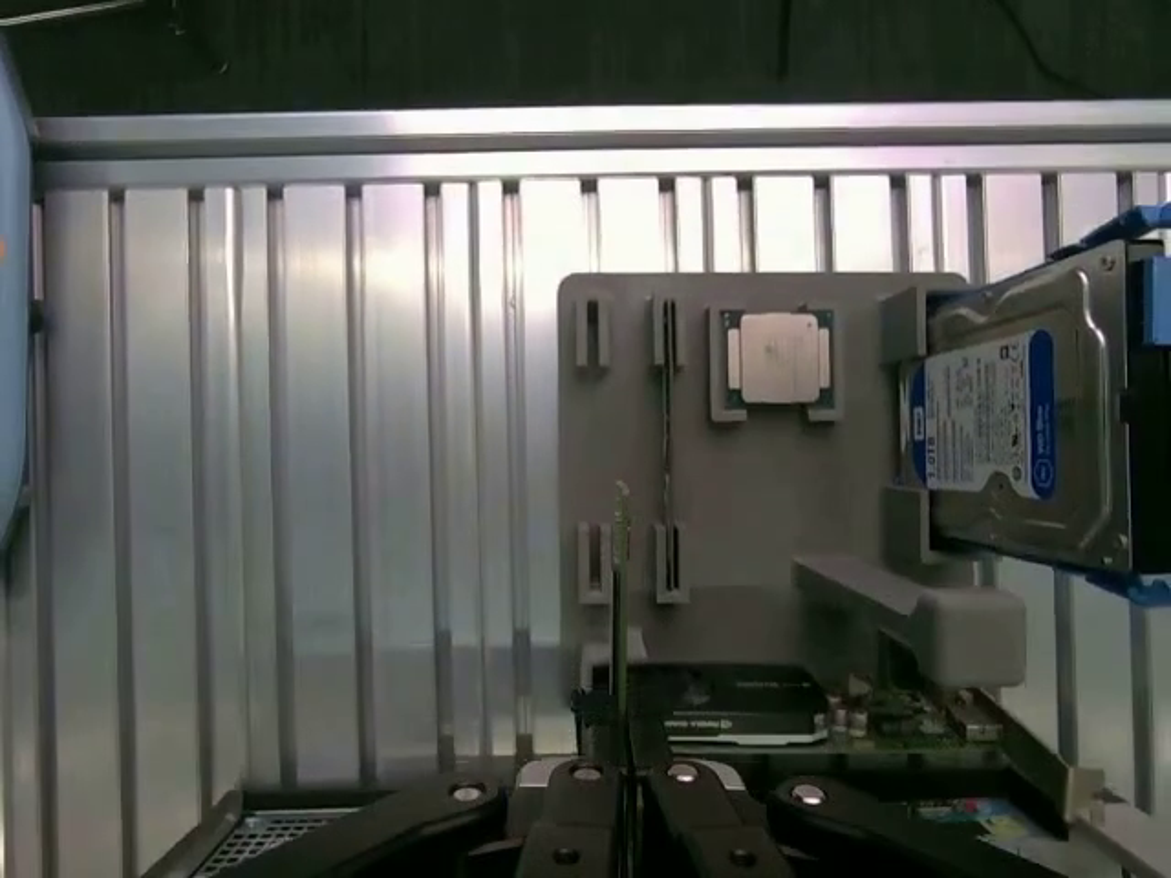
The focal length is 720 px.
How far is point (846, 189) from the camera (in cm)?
36.8
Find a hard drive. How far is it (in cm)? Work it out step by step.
Pixel: (1034, 401)
Opposite edges: (1035, 269), (1035, 558)
Span in pixels = 558 - 269 = 289 px
Physical span: about 10.2 cm
Distance from the camera = focal length * physical span / span in pixels = 720 * 10.2 / 289 = 25.4 cm
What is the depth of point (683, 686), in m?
0.31
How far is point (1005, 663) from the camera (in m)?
0.22
